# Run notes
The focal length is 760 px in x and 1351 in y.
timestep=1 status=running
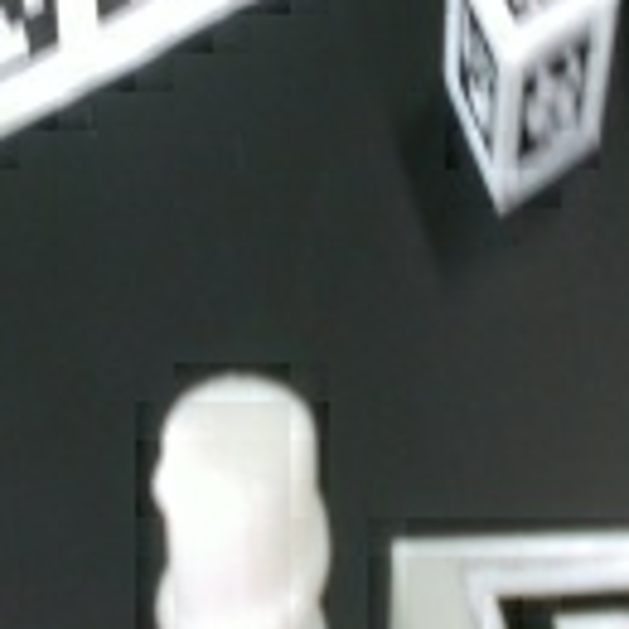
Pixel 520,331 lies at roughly 8 inches from the camera.
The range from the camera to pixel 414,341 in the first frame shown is 8 inches.
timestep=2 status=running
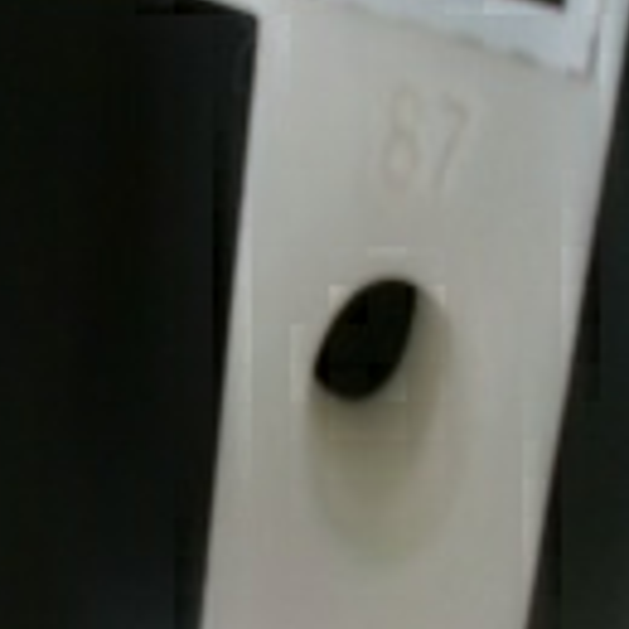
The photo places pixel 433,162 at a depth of 3 inches.
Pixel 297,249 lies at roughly 3 inches from the camera.
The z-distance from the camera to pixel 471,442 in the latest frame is 3 inches.
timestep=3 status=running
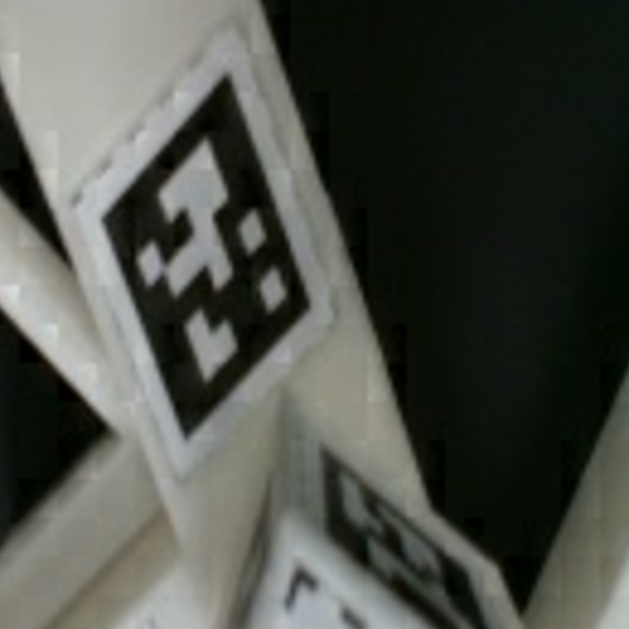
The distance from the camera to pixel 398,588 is 3 inches.
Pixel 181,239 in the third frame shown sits 4 inches from the camera.
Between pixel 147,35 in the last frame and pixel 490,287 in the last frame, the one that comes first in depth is pixel 147,35 in the last frame.
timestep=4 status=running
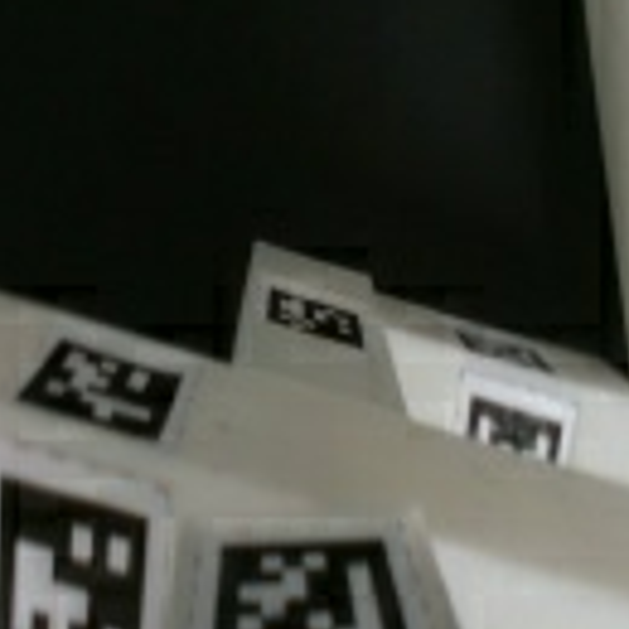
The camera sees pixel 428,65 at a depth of 7 inches.
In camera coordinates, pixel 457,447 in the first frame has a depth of 7 inches.
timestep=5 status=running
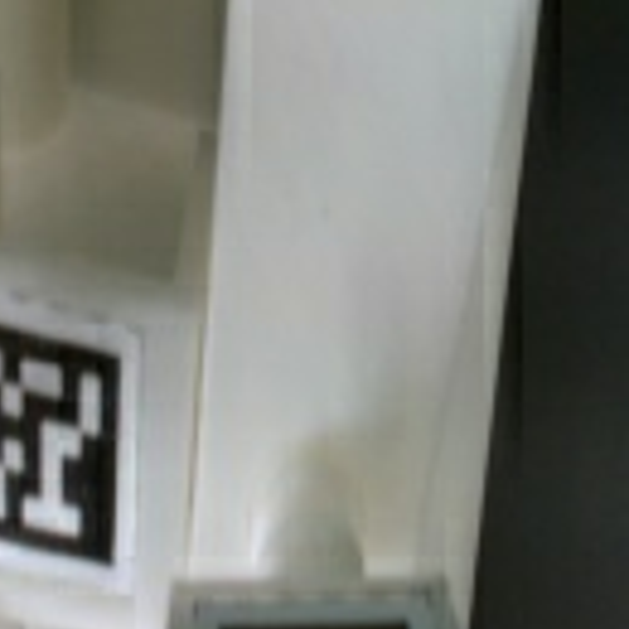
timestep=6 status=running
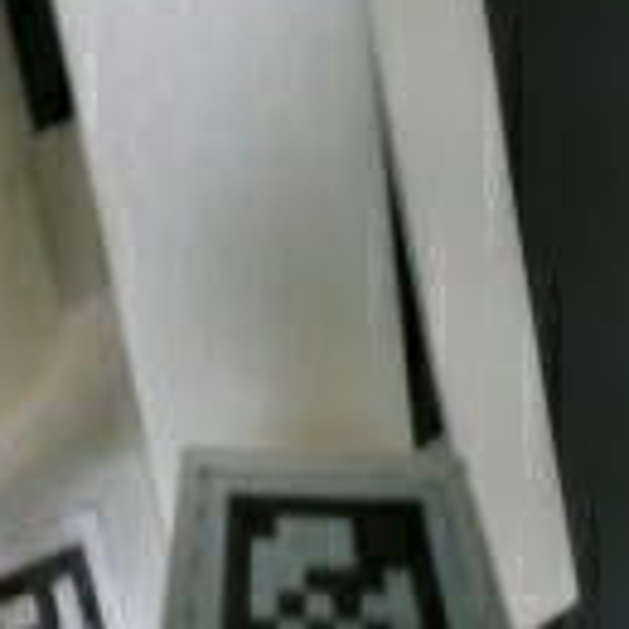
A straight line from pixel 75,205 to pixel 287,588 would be 5 inches long.
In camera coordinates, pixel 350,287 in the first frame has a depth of 8 inches.
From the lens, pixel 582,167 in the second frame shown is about 3 inches away.
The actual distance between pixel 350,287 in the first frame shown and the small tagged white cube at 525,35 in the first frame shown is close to 2 inches.
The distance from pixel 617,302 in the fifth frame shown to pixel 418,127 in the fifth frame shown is 5 inches.
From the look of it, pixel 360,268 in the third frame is 8 inches from the camera.
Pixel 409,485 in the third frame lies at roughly 4 inches from the camera.
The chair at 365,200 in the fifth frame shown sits 3 inches from the camera.
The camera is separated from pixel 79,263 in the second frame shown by 4 inches.
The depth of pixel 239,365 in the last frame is 3 inches.
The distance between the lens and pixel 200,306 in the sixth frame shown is 3 inches.
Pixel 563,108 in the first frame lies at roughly 8 inches from the camera.
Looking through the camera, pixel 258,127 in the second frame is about 3 inches away.
